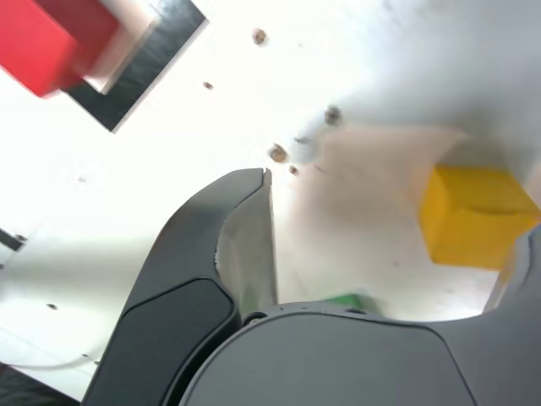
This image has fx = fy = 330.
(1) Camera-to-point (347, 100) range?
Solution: About 0.174 m
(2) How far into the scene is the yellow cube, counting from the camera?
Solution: About 0.156 m
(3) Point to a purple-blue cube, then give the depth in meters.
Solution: Can't see any purple-blue cube
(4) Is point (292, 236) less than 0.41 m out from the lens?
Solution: Yep
